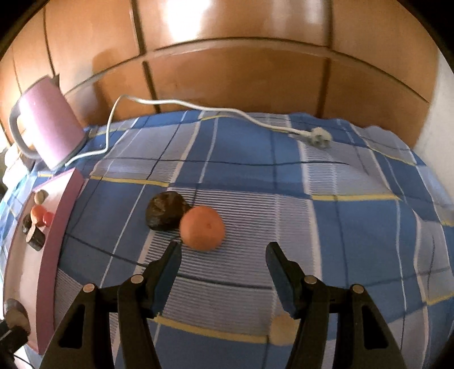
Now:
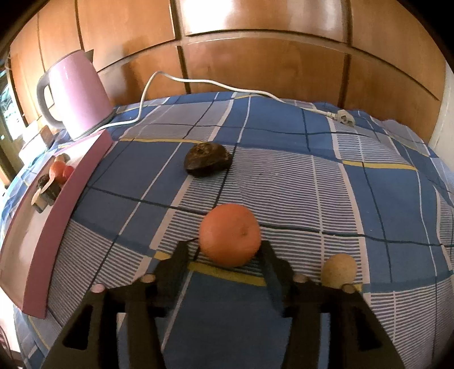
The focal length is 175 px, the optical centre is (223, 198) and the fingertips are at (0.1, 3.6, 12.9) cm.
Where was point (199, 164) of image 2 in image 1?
[158, 222]
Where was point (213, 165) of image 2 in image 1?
[171, 221]
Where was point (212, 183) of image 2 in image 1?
[172, 237]
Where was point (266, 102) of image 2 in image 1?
[234, 124]
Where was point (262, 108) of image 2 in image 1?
[229, 133]
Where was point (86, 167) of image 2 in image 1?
[63, 212]
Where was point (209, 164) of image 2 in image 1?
[167, 221]
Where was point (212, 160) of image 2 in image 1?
[170, 216]
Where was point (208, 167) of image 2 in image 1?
[167, 224]
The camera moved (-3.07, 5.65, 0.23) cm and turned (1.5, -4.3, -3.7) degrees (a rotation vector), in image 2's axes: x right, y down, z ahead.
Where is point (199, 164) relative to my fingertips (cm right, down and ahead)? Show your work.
Same point in image 1: (158, 222)
Lens distortion: small
With the camera's turn undone = (158, 222) rotated by (-1.5, 4.3, 3.7) degrees = (171, 222)
Disparity in y = 222 - 164 = 58 px
Pixels from centre = 222 - 198 = 24 px
Depth = (focal length * move down - pixels from centre * move ahead) / disparity = (175 * 5.65 - 24 * 0.23) / 58 = (988.75 - 5.52) / 58 = 983.23 / 58 = 17.0 cm
Right of the camera = (x - centre x) * depth / focal length = (199 - 223) * 17.0 / 175 = -2.3 cm
Down from the camera = (y - centre y) * depth / focal length = (164 - 198) * 17.0 / 175 = -3.3 cm
From the fingertips = (right, down, depth) - fingertips = (-2.3, -3.3, 17.0) - (0.1, 3.6, 12.9) = (-2.4, -6.9, 4.1) cm
Between the fingers? no
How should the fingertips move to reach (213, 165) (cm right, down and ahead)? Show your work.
Same point in image 1: (171, 221)
Lens distortion: small
With the camera's turn undone = (171, 221) rotated by (-1.5, 4.3, 3.7) degrees = (183, 222)
Disparity in y = 222 - 165 = 57 px
Pixels from centre = 222 - 198 = 24 px
Depth = (focal length * move down - pixels from centre * move ahead) / disparity = (175 * 5.65 - 24 * 0.23) / 57 = (988.75 - 5.52) / 57 = 983.23 / 57 = 17.2 cm
Right of the camera = (x - centre x) * depth / focal length = (213 - 223) * 17.2 / 175 = -1.0 cm
Down from the camera = (y - centre y) * depth / focal length = (165 - 198) * 17.2 / 175 = -3.2 cm
From the fingertips = (right, down, depth) - fingertips = (-1.0, -3.2, 17.2) - (0.1, 3.6, 12.9) = (-1.1, -6.8, 4.3) cm
Between the fingers? no
